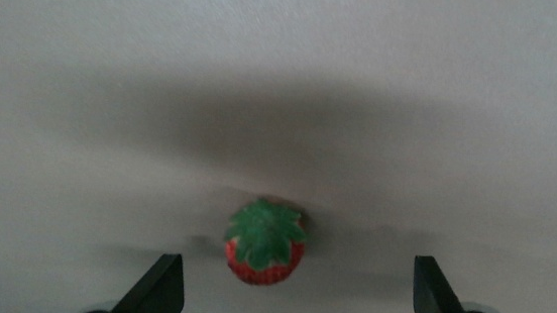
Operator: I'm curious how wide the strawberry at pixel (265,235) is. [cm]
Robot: around 3.0 cm
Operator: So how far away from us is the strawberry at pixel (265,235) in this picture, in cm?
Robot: around 14.7 cm
